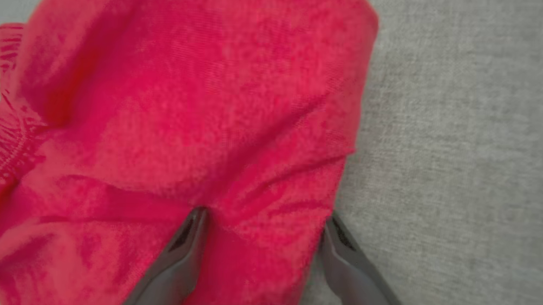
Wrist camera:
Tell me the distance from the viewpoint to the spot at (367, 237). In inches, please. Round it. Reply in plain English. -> Measured from the camera, the spot at (367, 237) is 3 in away.
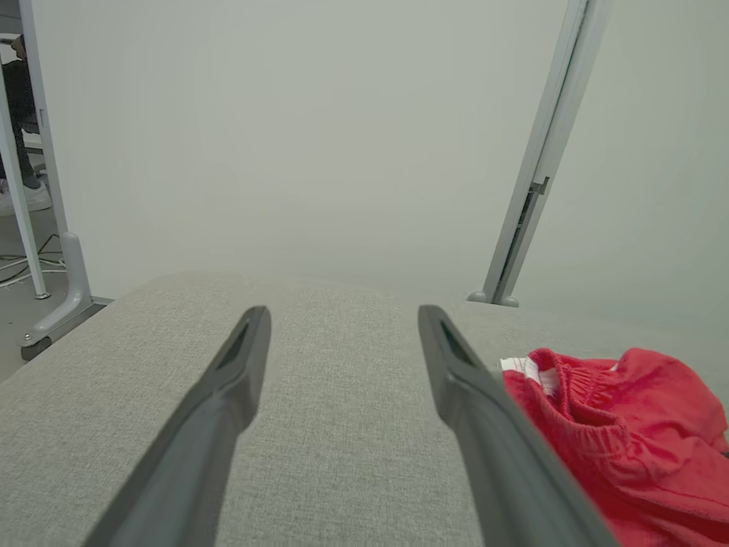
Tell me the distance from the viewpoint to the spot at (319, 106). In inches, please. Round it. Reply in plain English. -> Measured from the camera, the spot at (319, 106) is 27 in away.
